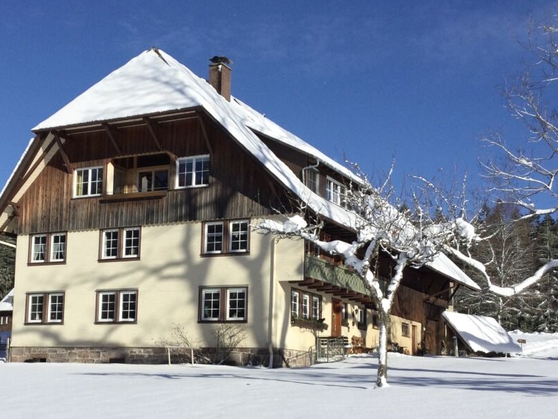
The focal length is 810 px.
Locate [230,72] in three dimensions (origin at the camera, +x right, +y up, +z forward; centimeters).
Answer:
(-213, 600, 3553)

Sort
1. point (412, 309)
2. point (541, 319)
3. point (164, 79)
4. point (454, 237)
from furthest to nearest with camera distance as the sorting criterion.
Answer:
point (541, 319) → point (412, 309) → point (164, 79) → point (454, 237)

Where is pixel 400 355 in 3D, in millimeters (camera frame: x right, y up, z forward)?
(4852, -5859, 32589)

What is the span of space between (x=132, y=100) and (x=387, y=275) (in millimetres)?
13870

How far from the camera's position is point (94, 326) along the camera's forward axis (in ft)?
100

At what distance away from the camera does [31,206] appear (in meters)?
32.6

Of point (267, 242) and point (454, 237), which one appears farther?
point (267, 242)

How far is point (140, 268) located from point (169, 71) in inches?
304

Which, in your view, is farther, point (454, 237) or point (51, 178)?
point (51, 178)

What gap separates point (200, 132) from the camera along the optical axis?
29.3 meters

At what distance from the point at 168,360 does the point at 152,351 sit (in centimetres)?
241

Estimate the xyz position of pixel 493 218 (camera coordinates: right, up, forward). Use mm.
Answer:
(6989, -296, 26640)

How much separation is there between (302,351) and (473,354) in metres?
14.0

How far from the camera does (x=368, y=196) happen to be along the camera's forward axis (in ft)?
66.1

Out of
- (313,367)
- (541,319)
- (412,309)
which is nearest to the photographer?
(313,367)

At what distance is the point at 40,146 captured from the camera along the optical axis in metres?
32.1

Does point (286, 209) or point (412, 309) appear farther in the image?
point (412, 309)

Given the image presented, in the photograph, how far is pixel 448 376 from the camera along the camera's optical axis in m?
20.2

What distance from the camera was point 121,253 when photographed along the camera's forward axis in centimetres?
3066

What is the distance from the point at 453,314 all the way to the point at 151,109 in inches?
780

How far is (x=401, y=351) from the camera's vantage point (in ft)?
120

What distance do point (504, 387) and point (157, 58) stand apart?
855 inches

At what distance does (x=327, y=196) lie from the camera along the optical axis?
32281 millimetres
